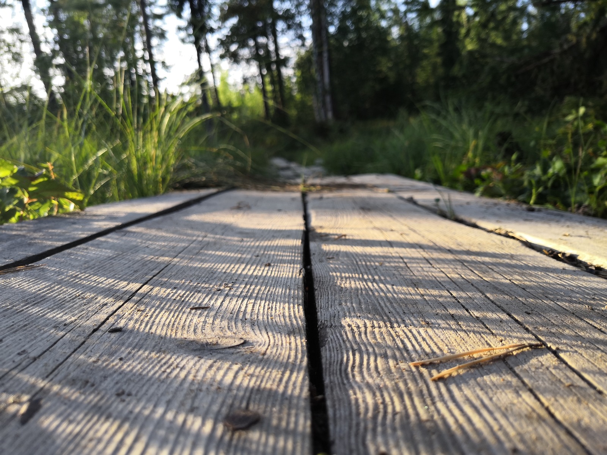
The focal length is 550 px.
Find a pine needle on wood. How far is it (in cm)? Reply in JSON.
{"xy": [464, 353], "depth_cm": 17.9}
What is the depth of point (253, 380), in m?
0.16
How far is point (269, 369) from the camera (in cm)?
16.9
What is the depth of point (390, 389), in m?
0.16
